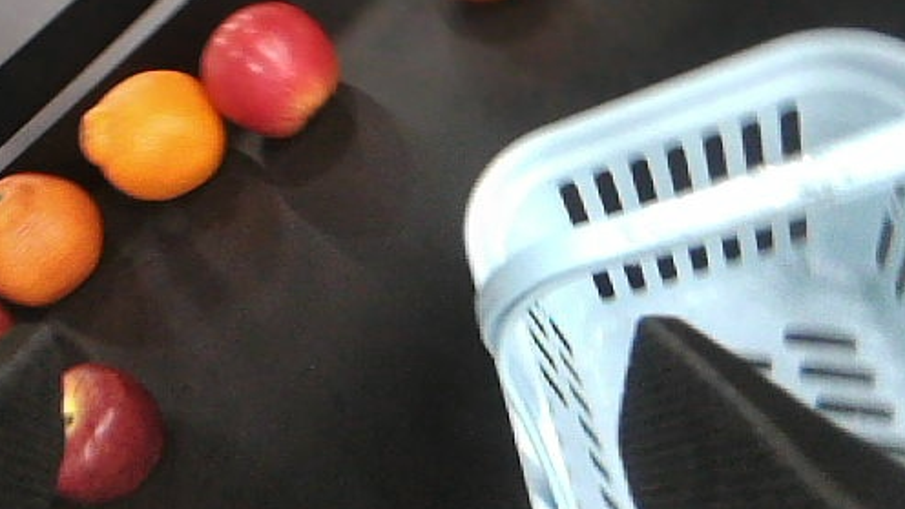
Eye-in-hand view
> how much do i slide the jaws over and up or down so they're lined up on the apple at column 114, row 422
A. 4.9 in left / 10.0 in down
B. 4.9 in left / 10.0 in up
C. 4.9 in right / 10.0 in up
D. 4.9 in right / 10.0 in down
A
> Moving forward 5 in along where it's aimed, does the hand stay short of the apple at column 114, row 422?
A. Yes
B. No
A
